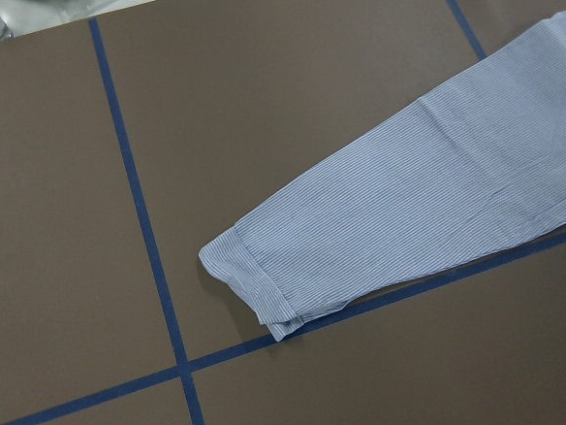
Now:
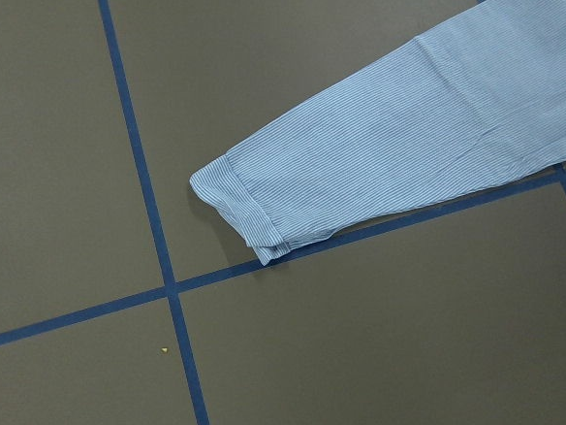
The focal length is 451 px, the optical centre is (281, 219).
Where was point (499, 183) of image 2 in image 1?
[512, 245]
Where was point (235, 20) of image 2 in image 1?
[238, 89]
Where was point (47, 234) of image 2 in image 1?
[57, 315]
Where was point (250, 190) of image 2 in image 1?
[260, 262]
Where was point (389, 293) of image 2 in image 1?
[406, 365]
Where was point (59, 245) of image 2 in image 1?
[69, 326]
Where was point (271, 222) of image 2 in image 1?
[283, 296]
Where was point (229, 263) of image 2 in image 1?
[242, 339]
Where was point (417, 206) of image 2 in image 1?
[431, 272]
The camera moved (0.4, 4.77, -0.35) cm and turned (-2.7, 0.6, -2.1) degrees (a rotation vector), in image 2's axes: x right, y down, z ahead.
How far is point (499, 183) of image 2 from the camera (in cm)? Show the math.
Match in image 1: (512, 245)
Lens distortion: small
Without the rotation = (512, 245) rotated by (2.7, -0.6, 2.1) degrees = (505, 232)
Parallax in y = 232 - 183 = 49 px
Pixels from centre = 232 - 219 = 13 px
Depth = (focal length * move down - pixels from centre * move ahead) / parallax = (451 * 4.77 - 13 * (-0.35)) / 49 = (2151.27 - (-4.55)) / 49 = 2155.82 / 49 = 44.0 cm
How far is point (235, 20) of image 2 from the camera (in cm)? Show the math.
Match in image 1: (238, 89)
Lens distortion: small
Without the rotation = (238, 89) rotated by (2.7, -0.6, 2.1) degrees = (238, 64)
Parallax in y = 64 - 20 = 44 px
Pixels from centre = 64 - 219 = -155 px
Depth = (focal length * move down - pixels from centre * move ahead) / parallax = (451 * 4.77 - (-155) * (-0.35)) / 44 = (2151.27 - 54.25) / 44 = 2097.02 / 44 = 47.7 cm
